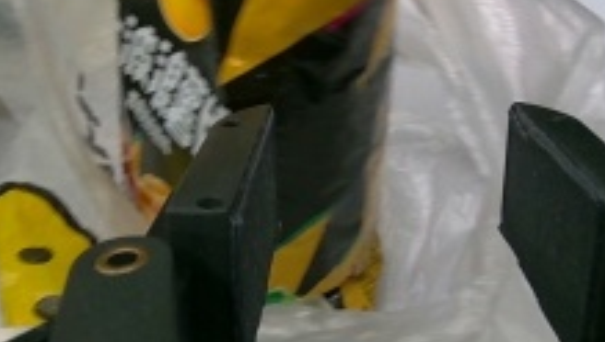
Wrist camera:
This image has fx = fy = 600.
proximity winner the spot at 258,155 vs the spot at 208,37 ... The spot at 258,155.
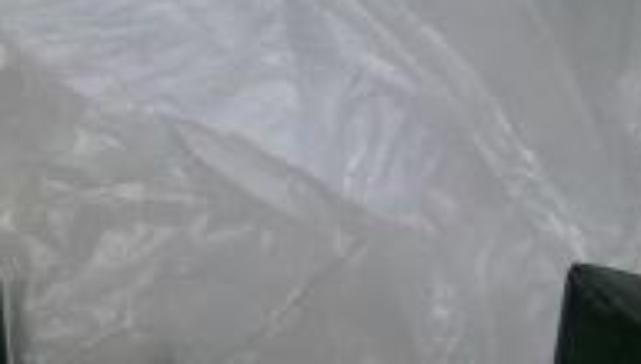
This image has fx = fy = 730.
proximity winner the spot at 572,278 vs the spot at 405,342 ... The spot at 572,278.
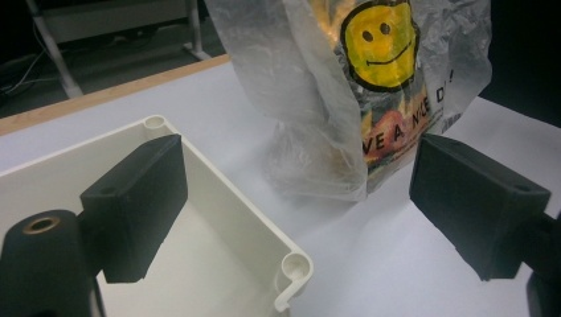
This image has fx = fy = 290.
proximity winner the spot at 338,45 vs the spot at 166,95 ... The spot at 338,45.
